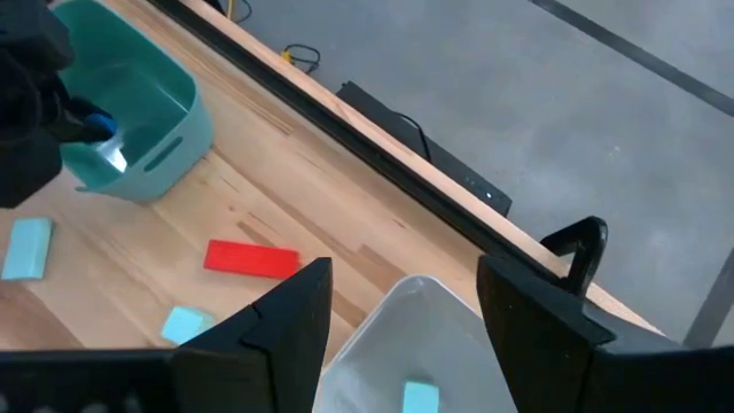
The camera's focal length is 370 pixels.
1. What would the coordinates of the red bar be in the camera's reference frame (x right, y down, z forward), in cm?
(-14.0, 5.0, 36.9)
